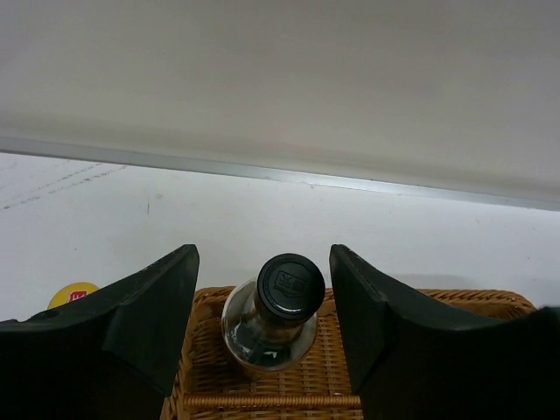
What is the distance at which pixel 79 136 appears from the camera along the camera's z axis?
499mm

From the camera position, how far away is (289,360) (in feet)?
0.70

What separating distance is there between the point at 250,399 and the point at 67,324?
0.906 feet

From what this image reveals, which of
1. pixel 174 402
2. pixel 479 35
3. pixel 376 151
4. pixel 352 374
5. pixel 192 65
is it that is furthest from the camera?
pixel 376 151

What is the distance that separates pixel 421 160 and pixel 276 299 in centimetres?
43.2

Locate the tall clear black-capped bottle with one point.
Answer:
(273, 325)

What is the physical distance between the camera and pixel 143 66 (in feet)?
1.26

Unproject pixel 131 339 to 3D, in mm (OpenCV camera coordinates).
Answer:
(-35, 30, 83)

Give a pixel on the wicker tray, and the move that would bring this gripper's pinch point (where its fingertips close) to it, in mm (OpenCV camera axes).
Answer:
[328,357], offset (66, 141, 226)

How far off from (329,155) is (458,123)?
6.84 inches

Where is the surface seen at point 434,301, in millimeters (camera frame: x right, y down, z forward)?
(40, 22, 84)

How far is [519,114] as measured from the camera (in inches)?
16.07

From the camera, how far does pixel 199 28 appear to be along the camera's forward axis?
339mm

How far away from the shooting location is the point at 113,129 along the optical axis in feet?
1.59

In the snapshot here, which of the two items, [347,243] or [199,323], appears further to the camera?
[347,243]

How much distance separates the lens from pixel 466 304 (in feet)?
1.22

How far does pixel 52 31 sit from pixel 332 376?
47.1cm

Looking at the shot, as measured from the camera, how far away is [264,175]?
1.651 ft

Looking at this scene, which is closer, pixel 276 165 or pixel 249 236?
pixel 249 236
